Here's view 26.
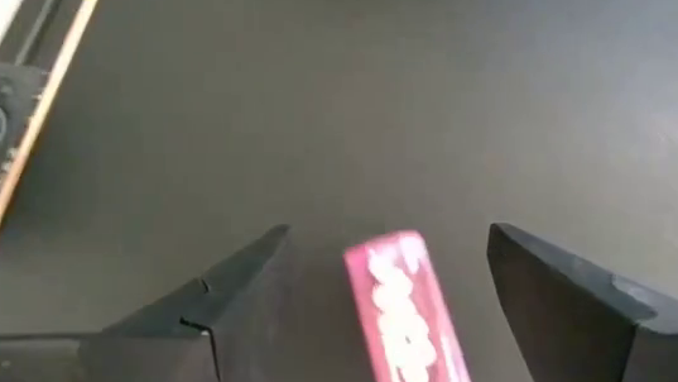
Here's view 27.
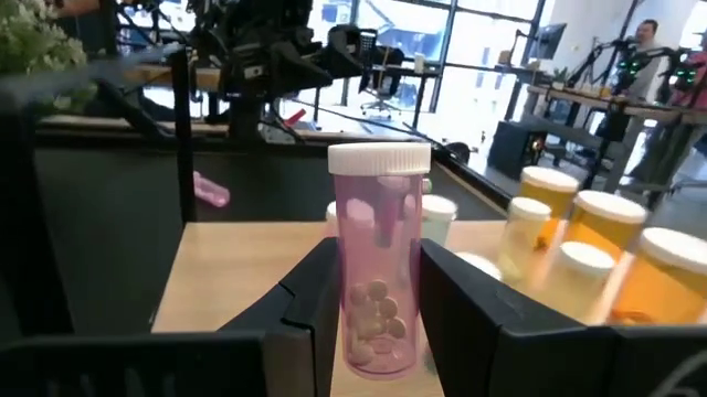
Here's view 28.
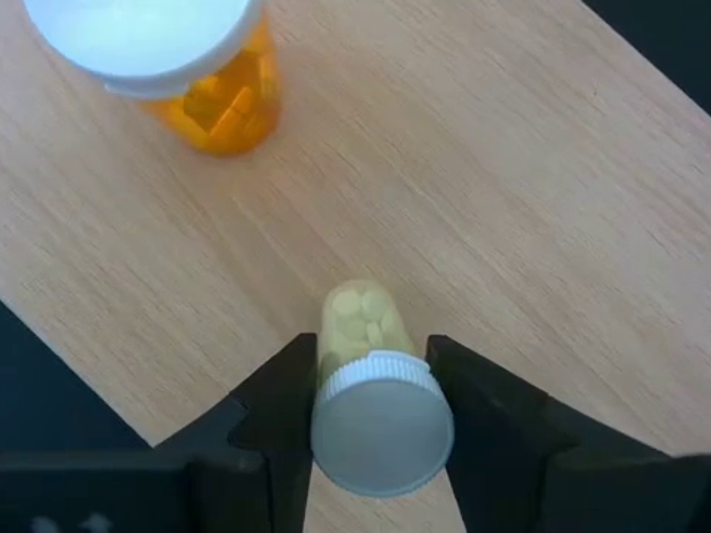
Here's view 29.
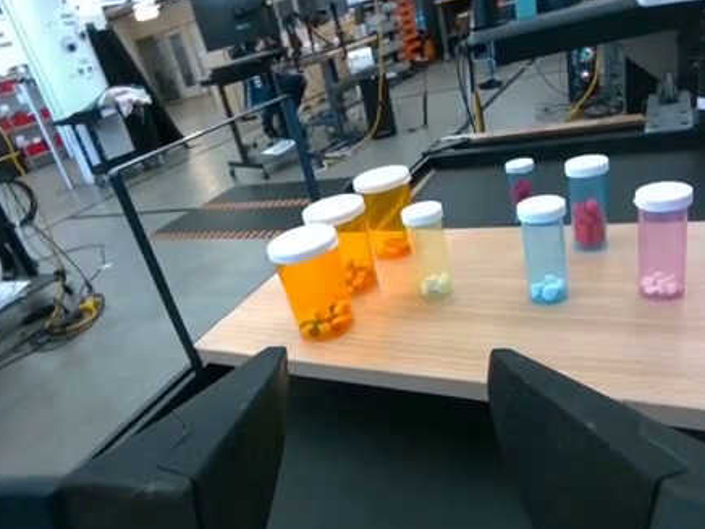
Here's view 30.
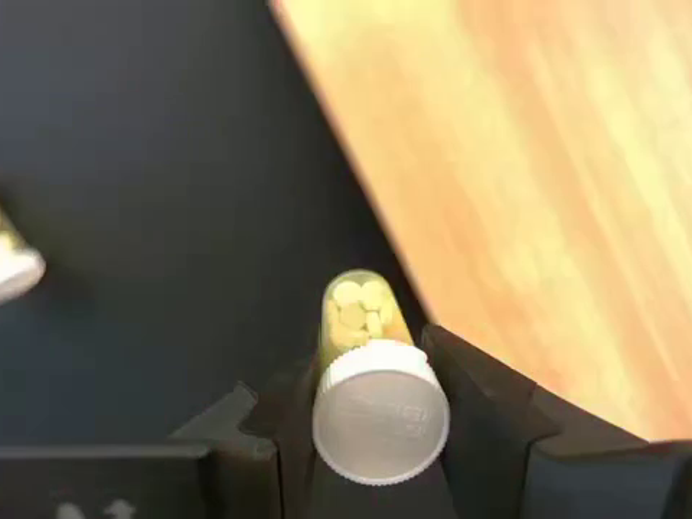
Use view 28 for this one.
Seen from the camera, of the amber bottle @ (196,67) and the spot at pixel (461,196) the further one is the spot at pixel (461,196).
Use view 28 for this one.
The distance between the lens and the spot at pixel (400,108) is 17.1 centimeters.
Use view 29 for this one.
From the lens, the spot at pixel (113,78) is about 339.5 centimeters away.
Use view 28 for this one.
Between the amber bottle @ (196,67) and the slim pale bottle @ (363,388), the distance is 6.4 centimeters.
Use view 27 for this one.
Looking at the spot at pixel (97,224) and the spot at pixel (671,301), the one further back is the spot at pixel (97,224).
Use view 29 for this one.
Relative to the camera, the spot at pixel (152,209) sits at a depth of 326.7 centimeters.
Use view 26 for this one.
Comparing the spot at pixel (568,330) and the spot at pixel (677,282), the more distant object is the spot at pixel (677,282).
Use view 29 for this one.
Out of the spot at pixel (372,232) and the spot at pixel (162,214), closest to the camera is the spot at pixel (372,232).
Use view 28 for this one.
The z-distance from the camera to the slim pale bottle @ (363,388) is 8.2 centimeters.
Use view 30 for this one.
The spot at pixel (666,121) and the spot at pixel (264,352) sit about 19.9 centimeters from each other.
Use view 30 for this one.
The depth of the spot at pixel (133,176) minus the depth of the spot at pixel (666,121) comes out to 3.7 centimeters.
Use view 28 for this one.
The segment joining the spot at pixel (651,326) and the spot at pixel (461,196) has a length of 7.7 centimeters.
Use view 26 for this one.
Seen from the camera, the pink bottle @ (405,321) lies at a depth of 10.9 centimeters.
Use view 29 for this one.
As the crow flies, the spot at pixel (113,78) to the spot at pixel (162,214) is 105.7 centimeters.
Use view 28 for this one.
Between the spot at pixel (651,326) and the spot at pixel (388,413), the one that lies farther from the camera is the spot at pixel (651,326).
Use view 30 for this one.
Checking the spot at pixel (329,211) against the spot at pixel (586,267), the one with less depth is the spot at pixel (586,267).
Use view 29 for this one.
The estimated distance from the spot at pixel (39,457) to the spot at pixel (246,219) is 146.4 centimeters.
